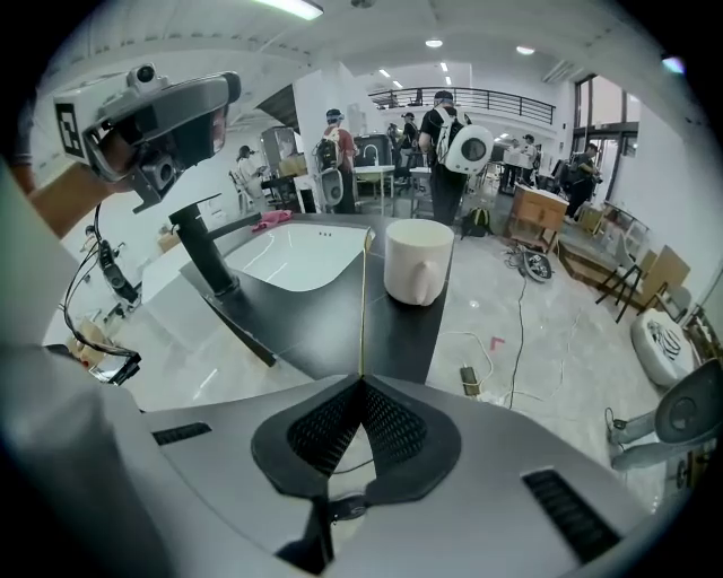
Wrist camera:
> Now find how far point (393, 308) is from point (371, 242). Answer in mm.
214 mm
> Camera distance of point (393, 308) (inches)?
9.0 in
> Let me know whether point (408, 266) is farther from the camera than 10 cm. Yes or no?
Yes
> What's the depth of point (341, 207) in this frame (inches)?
90.9 in
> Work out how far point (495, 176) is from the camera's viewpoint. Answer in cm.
352.4 cm
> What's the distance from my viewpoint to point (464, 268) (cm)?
152.5 cm
